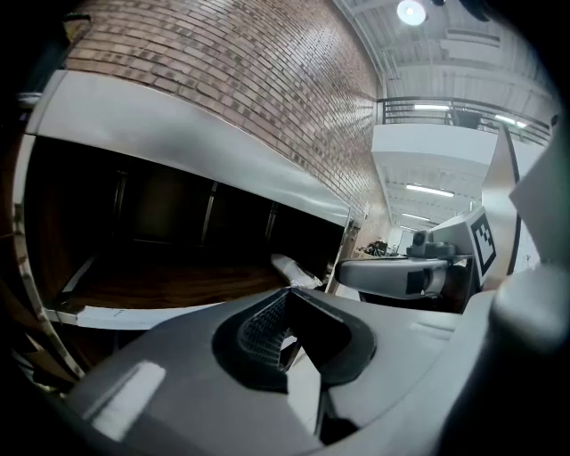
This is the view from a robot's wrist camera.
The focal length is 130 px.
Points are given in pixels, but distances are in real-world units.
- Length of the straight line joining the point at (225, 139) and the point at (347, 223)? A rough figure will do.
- 48 centimeters
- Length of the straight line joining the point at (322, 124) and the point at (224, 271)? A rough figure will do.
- 134 centimeters
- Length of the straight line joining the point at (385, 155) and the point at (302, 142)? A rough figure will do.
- 217 centimeters
